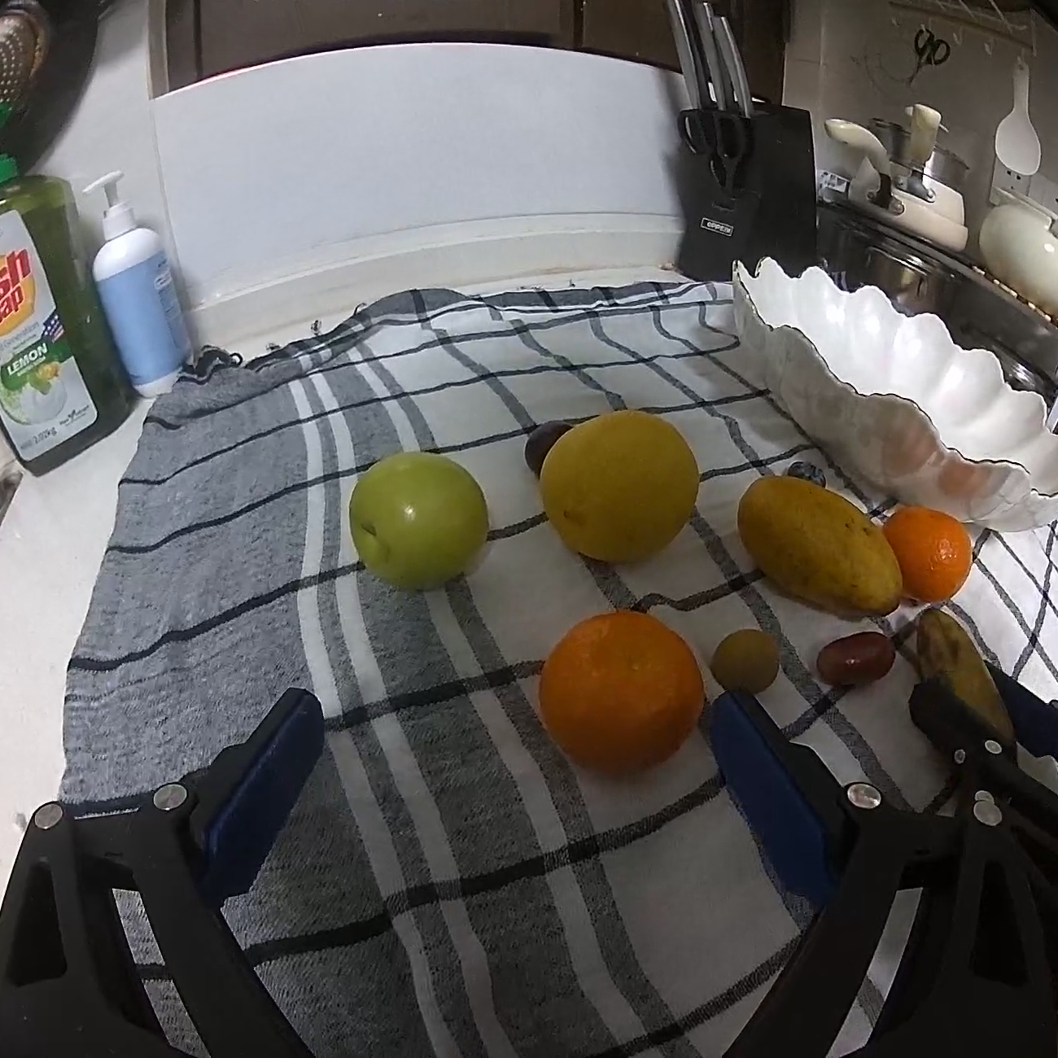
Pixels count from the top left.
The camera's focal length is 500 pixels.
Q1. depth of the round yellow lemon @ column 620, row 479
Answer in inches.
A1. 6.3 in

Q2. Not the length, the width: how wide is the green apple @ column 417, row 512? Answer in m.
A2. 0.046 m

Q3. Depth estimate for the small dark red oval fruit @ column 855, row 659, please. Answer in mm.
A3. 142 mm

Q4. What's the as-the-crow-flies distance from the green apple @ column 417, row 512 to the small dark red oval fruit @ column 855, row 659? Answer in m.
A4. 0.157 m

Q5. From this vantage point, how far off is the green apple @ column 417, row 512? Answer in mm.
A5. 156 mm

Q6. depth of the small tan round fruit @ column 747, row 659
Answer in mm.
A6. 144 mm

